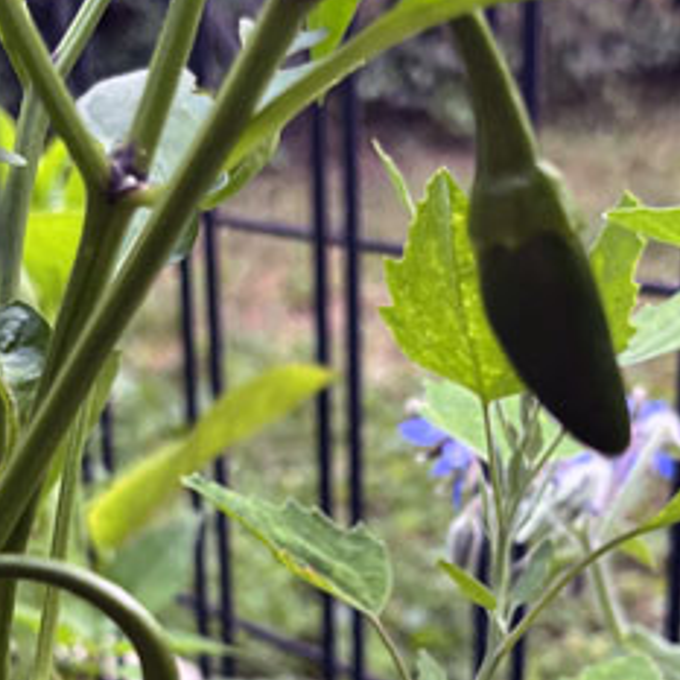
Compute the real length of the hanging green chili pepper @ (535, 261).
roughly 6.0 centimeters
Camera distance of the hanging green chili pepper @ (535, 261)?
roughly 30.3 centimeters
